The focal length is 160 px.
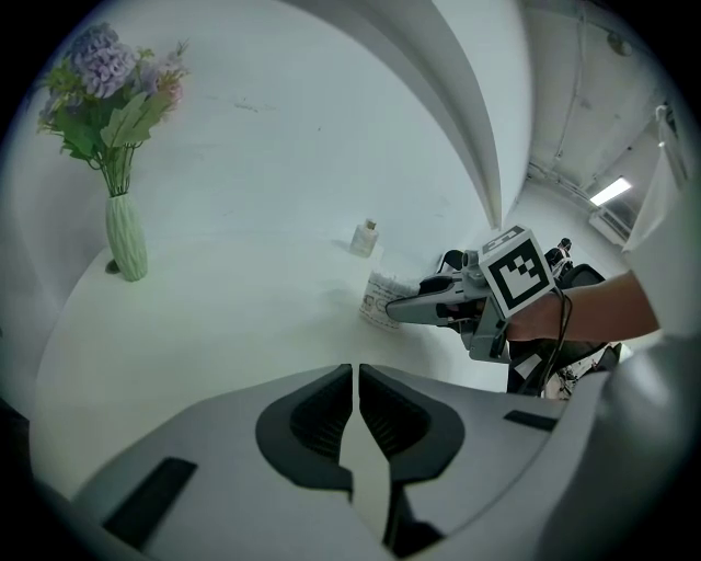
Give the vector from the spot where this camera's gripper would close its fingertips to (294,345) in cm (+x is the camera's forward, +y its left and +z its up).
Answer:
(8.0, 8.1, -2.5)

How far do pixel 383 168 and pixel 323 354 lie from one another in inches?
22.96

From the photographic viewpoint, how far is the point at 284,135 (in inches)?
11.05

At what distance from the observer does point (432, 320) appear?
0.606 feet

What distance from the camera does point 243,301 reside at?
0.210 m

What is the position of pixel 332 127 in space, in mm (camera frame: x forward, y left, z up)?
(326, 53, 388)

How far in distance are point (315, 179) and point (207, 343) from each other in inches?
16.79

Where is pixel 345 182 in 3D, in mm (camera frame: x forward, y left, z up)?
(450, 23, 296)

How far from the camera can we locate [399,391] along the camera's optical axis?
0.070m

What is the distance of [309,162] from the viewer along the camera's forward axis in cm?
35.5

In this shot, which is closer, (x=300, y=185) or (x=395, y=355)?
(x=395, y=355)

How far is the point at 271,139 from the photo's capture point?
0.892ft

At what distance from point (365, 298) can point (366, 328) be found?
5.2 centimetres

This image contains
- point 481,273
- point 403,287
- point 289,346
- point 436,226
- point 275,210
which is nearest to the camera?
point 481,273

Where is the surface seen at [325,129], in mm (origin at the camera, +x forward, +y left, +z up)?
(322, 68, 376)

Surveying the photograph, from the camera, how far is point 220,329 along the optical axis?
16.4cm

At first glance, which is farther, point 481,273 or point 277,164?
point 277,164

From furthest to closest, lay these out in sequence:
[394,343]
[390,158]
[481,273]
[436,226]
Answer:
[436,226] > [390,158] > [394,343] > [481,273]

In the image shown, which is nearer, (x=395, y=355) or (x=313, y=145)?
(x=395, y=355)

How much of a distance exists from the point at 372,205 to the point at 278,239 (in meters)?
0.362

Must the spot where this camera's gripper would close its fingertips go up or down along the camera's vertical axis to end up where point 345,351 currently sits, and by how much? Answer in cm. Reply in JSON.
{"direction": "down", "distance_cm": 3.8}

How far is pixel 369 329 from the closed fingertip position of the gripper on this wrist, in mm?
148

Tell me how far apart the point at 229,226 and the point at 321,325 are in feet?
1.068

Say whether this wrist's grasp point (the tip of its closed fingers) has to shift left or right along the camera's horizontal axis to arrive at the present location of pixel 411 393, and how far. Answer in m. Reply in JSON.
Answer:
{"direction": "right", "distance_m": 0.019}

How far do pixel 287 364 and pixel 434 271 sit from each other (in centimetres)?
164.8

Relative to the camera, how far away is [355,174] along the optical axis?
0.452 meters

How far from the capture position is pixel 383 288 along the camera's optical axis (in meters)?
0.218
